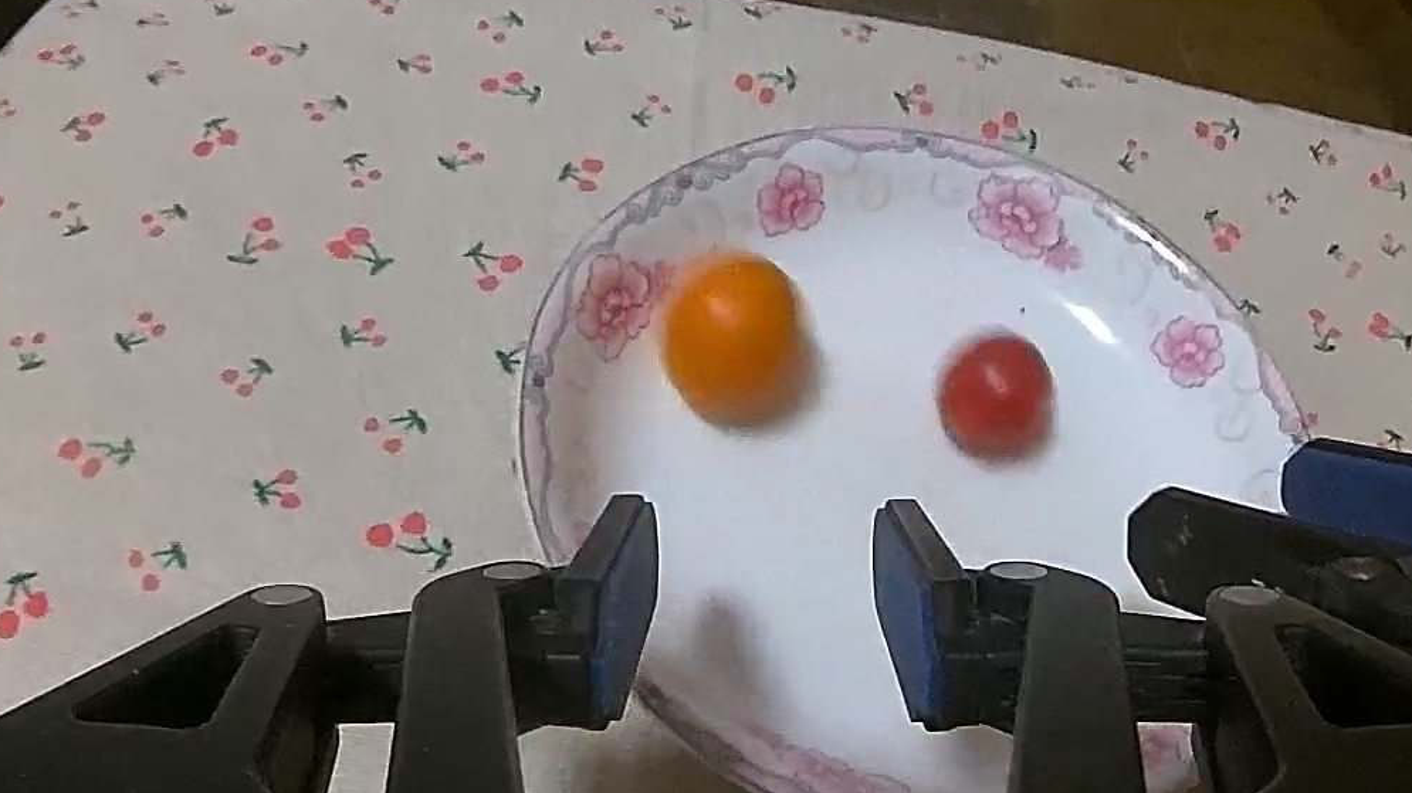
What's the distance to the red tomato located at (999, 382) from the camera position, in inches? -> About 9.7 in.
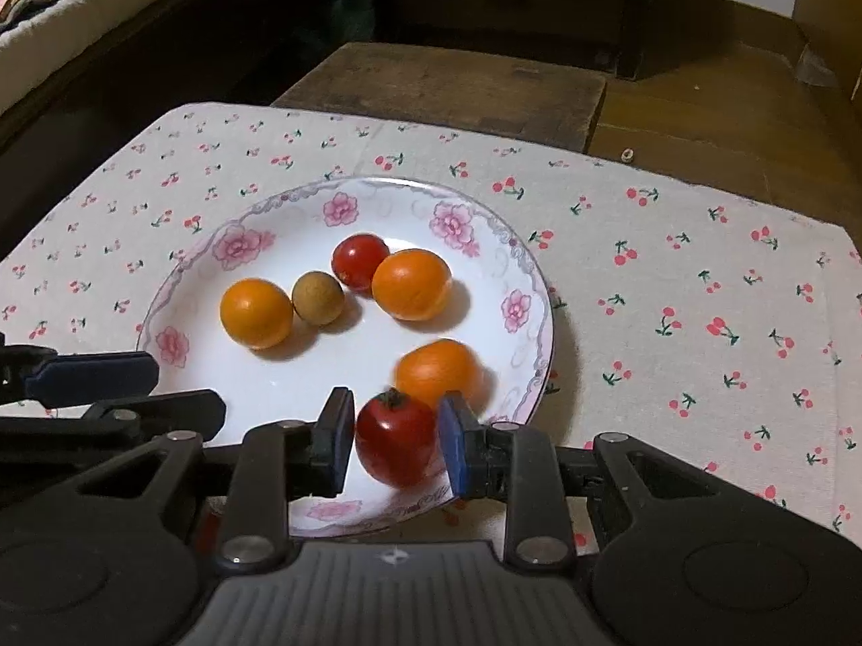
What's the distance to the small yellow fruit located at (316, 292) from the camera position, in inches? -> About 9.1 in.
